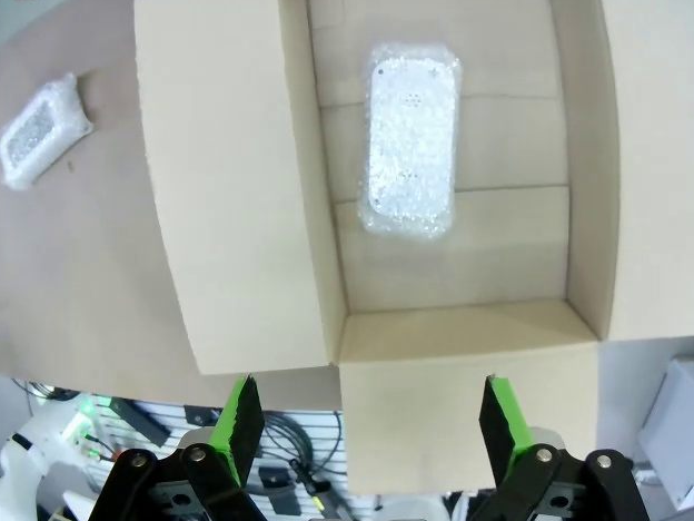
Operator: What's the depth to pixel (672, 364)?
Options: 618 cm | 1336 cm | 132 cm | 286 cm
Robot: 132 cm
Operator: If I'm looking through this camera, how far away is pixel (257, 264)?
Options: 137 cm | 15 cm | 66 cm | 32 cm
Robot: 32 cm
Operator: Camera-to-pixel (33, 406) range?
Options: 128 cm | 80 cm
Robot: 80 cm
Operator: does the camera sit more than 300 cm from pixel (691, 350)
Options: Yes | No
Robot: No
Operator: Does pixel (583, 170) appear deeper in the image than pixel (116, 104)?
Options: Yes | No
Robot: No
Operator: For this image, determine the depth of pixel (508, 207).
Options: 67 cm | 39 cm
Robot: 39 cm
